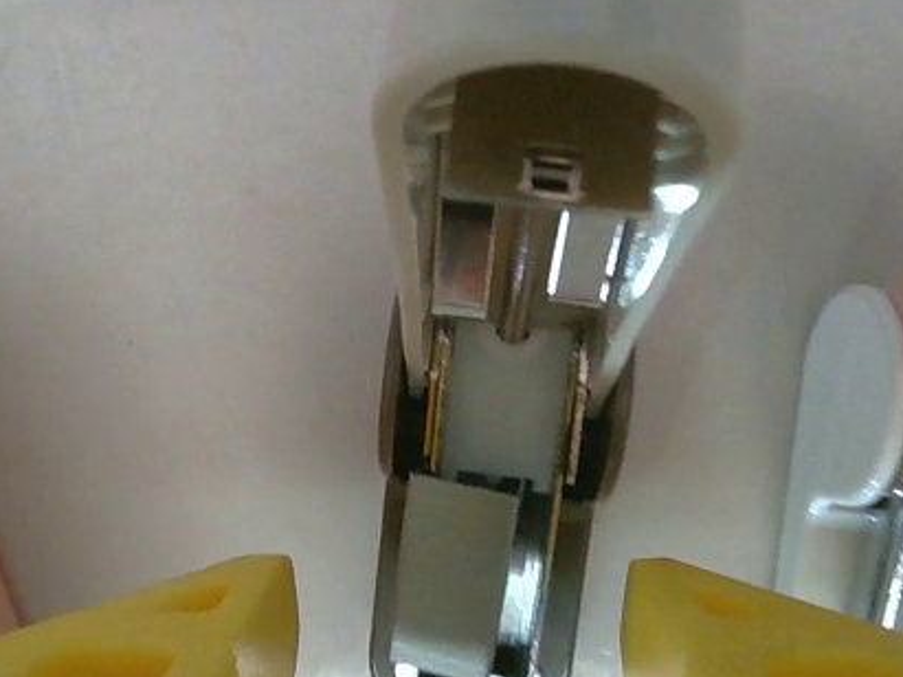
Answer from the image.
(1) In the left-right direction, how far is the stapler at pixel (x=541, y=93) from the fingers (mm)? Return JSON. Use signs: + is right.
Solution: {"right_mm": 4}
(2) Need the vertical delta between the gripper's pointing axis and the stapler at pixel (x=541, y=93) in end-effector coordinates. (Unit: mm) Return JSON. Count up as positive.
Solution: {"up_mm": 59}
